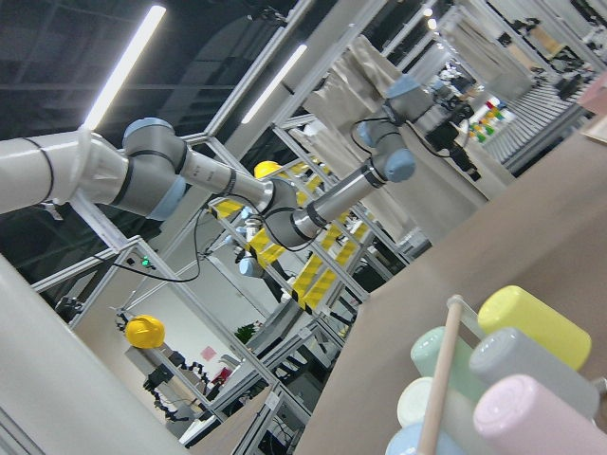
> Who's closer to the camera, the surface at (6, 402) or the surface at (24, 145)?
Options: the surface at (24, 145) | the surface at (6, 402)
the surface at (6, 402)
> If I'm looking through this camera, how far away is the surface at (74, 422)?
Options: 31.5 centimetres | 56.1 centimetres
56.1 centimetres
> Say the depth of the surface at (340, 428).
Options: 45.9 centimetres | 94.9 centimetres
94.9 centimetres
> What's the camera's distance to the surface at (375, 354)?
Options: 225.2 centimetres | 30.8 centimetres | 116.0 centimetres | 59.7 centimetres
116.0 centimetres
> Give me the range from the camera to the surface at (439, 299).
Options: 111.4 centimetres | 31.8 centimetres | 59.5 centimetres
111.4 centimetres
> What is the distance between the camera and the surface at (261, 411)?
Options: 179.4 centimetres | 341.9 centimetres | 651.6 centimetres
179.4 centimetres
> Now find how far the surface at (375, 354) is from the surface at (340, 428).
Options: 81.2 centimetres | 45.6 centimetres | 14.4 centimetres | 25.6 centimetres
25.6 centimetres
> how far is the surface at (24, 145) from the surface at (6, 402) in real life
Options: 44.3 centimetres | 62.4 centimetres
44.3 centimetres
